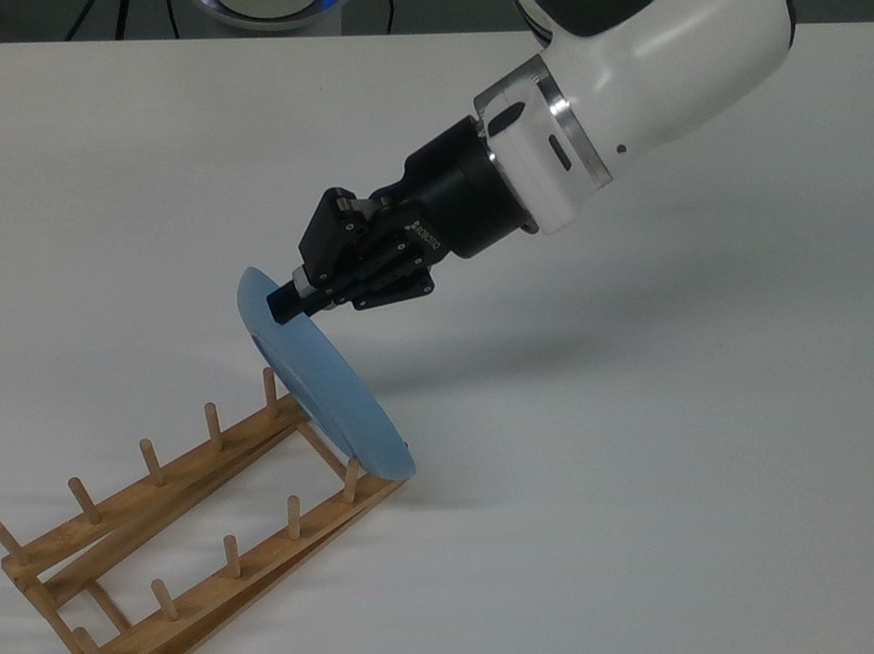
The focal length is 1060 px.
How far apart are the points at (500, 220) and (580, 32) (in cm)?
11.4
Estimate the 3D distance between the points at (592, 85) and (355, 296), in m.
0.20
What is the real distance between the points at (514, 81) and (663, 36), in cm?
8.6
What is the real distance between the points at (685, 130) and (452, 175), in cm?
13.6
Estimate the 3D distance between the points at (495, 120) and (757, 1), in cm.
15.0
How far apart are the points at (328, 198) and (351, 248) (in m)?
0.05
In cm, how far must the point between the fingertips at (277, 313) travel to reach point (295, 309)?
2.1
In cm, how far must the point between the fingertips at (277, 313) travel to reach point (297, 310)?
2.1
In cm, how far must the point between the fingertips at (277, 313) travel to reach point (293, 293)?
2.8
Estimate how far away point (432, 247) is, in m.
0.69
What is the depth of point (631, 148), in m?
0.61
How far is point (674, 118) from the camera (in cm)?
60.2
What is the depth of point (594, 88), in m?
0.60
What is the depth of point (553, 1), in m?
0.60
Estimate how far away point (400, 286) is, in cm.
71.7
